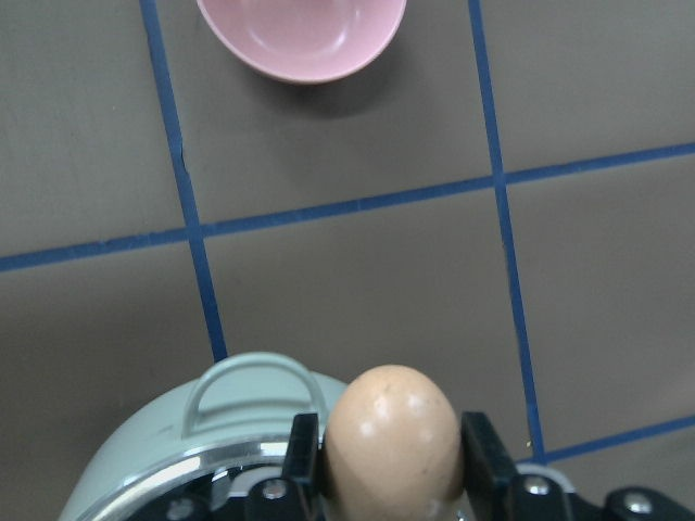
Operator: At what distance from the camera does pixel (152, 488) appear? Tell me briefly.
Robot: 0.247 m, roughly.
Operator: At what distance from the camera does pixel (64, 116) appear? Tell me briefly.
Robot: 0.335 m, roughly.
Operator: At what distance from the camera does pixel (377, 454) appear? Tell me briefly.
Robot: 0.134 m, roughly.
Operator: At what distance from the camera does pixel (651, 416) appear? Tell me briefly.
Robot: 0.442 m, roughly.
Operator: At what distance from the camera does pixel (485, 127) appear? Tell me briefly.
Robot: 0.396 m, roughly.
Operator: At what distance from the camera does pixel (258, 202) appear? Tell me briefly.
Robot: 0.364 m, roughly.
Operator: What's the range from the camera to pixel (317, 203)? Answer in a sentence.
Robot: I'd estimate 0.372 m.
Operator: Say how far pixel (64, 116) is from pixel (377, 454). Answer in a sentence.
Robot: It comes to 0.319 m.
